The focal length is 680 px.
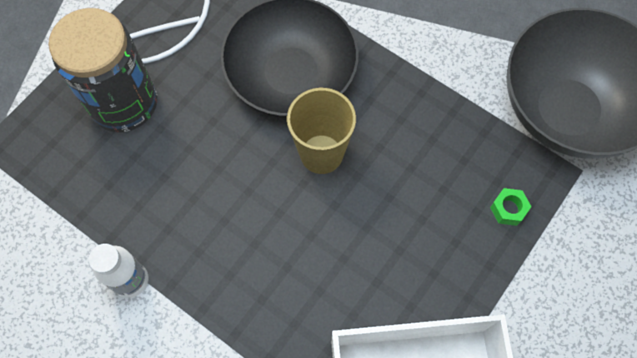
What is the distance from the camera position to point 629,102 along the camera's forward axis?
858mm

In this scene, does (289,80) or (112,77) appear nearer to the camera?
(112,77)

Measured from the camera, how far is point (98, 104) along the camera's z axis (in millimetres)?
793

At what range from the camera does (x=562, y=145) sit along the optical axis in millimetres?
775

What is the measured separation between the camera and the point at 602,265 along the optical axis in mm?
806

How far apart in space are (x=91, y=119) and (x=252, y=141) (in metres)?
0.21

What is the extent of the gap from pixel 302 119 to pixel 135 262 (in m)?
0.25

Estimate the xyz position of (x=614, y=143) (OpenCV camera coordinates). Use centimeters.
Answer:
(36.5, -4.4, 83.4)

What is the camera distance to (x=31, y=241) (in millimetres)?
820

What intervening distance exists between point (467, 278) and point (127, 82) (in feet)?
1.50

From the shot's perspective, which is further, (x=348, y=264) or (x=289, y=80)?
(x=289, y=80)

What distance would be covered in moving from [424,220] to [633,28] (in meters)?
0.35

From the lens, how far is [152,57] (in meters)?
0.90

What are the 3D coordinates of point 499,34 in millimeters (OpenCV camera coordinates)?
(517, -414, 1944)

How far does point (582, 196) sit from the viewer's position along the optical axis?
837mm

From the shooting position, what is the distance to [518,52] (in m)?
0.85
